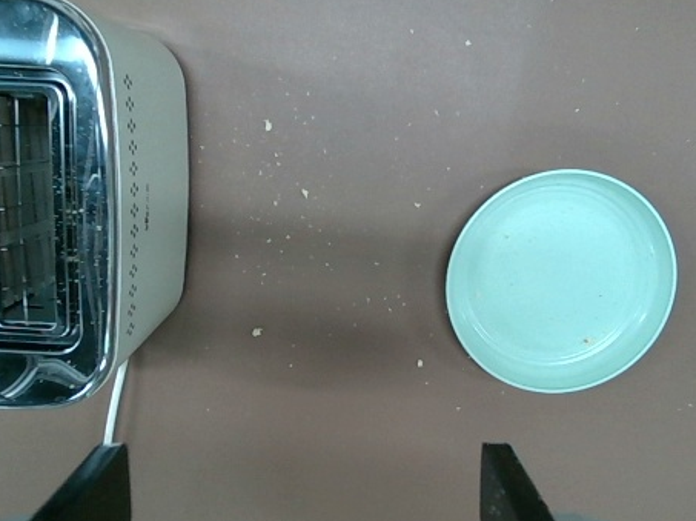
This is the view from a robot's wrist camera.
> How wide does the pale green plate measure in m? Tell me briefly.
In reality, the pale green plate is 0.199 m wide.
> Identify whichever of the pale green plate and the toaster lies farther from the camera. Use a full sentence.
In this photo, of the pale green plate and the toaster, the more distant one is the pale green plate.
